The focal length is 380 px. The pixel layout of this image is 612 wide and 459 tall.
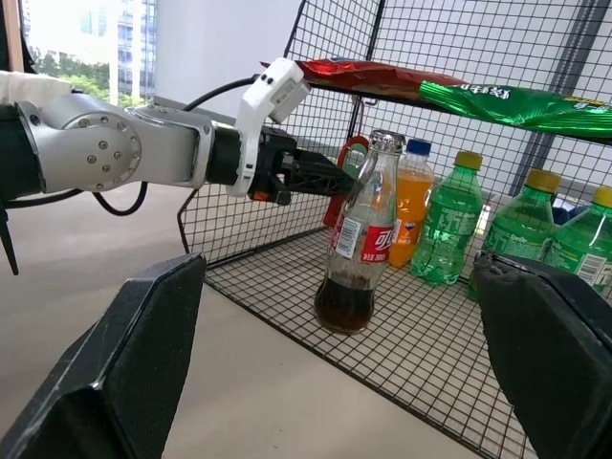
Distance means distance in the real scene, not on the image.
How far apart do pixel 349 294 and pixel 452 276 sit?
182 mm

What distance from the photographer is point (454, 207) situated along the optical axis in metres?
0.416

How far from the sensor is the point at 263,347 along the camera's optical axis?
301mm

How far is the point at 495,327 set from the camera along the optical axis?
86 mm

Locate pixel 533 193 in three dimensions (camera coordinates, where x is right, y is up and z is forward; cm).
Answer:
(24.5, 3.8, 39.4)

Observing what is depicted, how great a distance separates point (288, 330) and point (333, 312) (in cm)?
4.2

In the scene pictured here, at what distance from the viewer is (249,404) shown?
0.808 feet

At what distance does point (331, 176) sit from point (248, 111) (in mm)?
95

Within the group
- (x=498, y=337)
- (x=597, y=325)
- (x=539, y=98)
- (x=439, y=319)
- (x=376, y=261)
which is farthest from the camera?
(x=439, y=319)

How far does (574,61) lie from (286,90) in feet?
2.221

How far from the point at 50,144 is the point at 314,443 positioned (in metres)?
0.243

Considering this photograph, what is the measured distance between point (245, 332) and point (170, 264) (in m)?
0.238

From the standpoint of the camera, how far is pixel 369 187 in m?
0.300

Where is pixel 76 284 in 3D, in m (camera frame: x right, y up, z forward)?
(-0.199, -0.048, 0.331)

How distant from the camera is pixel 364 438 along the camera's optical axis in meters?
0.237

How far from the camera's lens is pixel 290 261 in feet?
1.451

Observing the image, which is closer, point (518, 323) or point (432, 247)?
point (518, 323)

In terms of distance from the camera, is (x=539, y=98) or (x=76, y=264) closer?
(x=539, y=98)

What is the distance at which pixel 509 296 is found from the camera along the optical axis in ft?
0.267

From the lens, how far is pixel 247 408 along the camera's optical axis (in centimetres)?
24.2

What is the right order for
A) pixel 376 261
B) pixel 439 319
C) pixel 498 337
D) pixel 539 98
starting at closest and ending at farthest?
pixel 498 337, pixel 539 98, pixel 376 261, pixel 439 319

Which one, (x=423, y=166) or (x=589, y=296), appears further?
(x=423, y=166)

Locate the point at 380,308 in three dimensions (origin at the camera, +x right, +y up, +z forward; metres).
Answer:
(0.082, -0.081, 0.388)
